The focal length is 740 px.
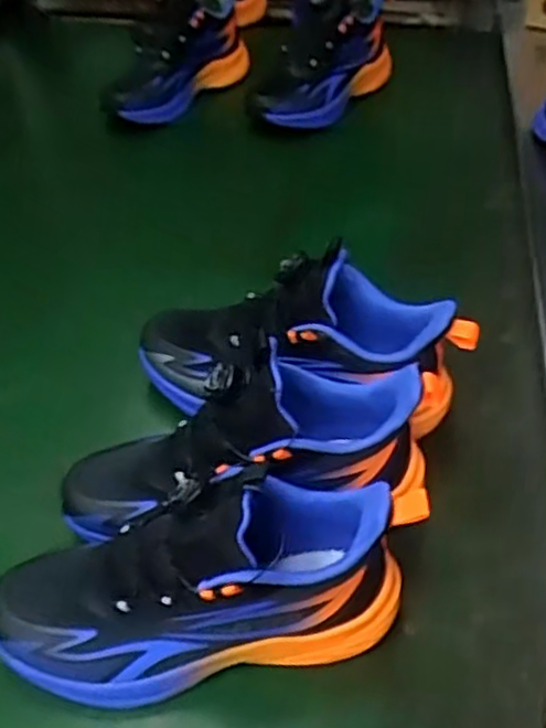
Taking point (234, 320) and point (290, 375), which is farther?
point (234, 320)

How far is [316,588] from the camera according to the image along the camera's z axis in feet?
1.306

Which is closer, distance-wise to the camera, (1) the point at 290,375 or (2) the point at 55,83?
(1) the point at 290,375

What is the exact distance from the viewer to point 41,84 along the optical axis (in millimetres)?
1443

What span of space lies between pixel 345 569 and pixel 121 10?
51.83 inches

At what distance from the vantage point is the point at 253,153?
995 millimetres

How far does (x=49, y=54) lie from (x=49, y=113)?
141 millimetres

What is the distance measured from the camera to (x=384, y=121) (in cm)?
110.8

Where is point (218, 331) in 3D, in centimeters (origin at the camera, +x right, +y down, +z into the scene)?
(-4.2, -2.4, 57.6)

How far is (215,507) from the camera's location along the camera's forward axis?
1.267ft

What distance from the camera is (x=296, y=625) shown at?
0.414 meters

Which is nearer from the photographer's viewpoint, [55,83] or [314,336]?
[314,336]

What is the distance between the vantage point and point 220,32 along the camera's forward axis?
1.082 metres

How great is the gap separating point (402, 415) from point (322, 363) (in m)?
0.090

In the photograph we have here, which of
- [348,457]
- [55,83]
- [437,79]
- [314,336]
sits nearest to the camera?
[348,457]

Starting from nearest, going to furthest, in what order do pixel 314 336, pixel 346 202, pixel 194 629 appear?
pixel 194 629
pixel 314 336
pixel 346 202

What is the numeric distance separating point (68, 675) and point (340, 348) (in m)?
0.273

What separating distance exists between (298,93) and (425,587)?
2.311ft

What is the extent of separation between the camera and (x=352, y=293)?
554 millimetres

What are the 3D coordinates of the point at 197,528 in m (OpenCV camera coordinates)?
(-0.039, 0.087, 0.385)

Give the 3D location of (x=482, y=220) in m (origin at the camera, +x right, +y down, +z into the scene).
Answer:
(0.241, -0.164, 0.867)

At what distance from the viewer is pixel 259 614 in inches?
15.84

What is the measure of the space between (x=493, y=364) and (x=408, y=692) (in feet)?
0.960
